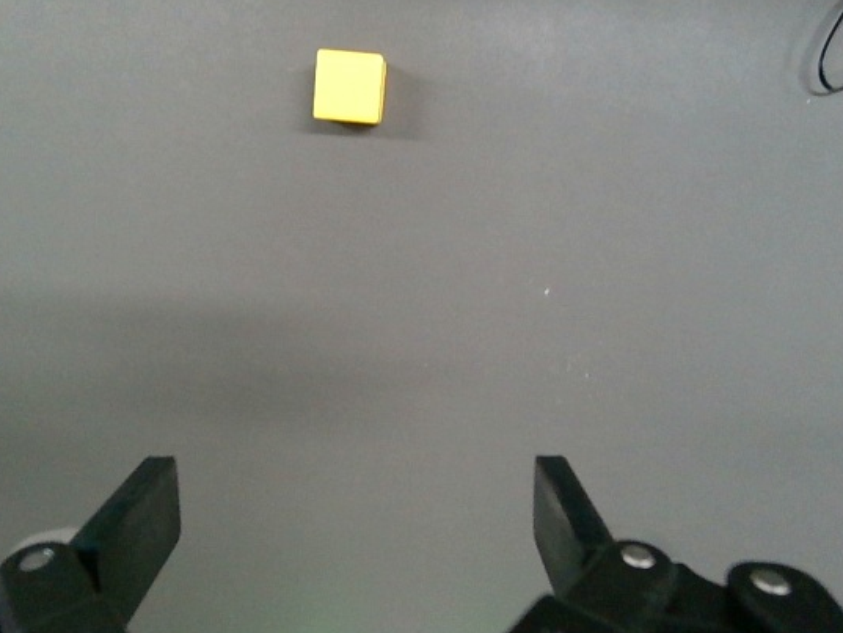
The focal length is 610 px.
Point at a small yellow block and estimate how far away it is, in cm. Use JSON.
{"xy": [350, 80], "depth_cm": 45.4}
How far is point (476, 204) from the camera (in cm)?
51.8
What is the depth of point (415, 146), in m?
0.510
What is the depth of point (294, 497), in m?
0.579
